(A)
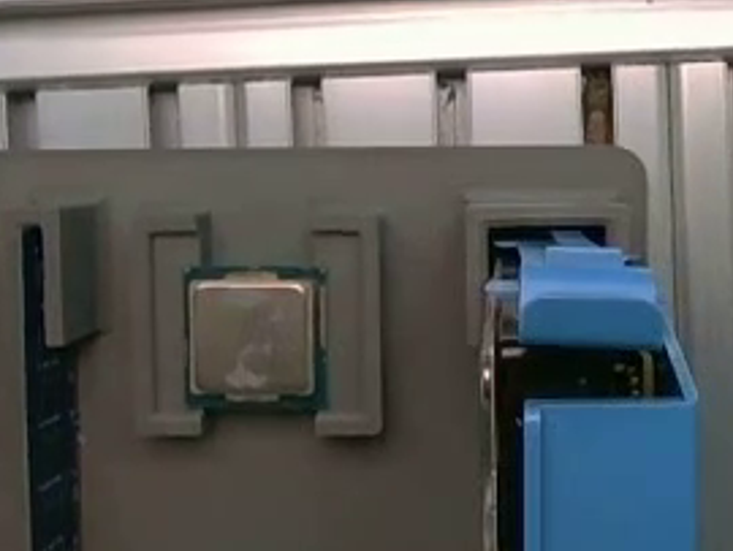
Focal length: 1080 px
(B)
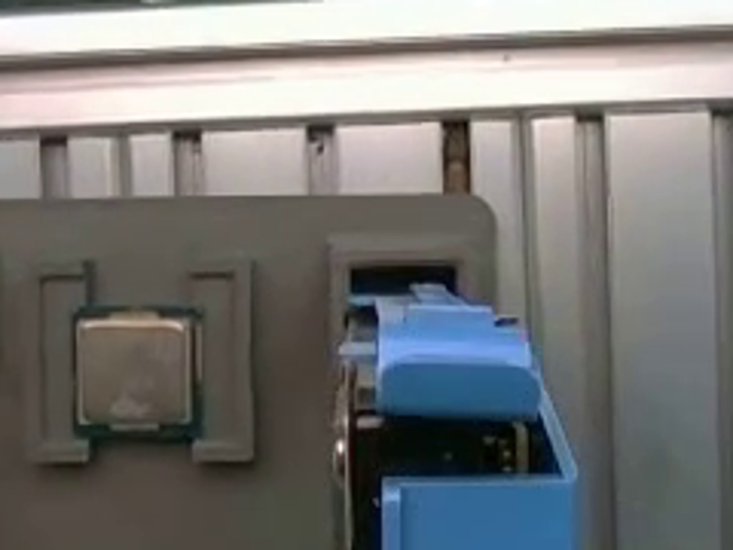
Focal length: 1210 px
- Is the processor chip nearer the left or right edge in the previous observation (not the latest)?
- left
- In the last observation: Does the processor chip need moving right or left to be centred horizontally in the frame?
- right
